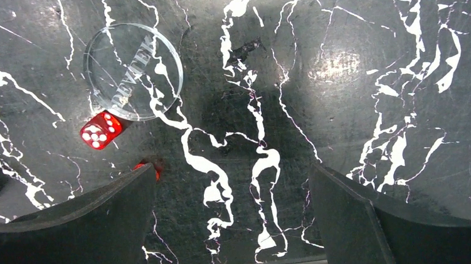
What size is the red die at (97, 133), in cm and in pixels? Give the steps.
Physical size ≈ 2.3 cm
Edges: (87, 144), (114, 117)
Apparent size = √((114 − 87)² + (144 − 117)²) = 38 px
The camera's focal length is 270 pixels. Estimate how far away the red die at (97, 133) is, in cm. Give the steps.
Distance from the camera = focal length × physical size ÷ apparent size = 270 × 2.3 ÷ 38 = 16.3 cm
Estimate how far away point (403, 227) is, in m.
0.066
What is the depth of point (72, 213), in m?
0.079
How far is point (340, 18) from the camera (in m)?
0.149
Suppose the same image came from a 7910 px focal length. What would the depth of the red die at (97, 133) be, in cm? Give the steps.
Distance from the camera = focal length × physical size ÷ apparent size = 7910 × 2.3 ÷ 38 = 478.8 cm
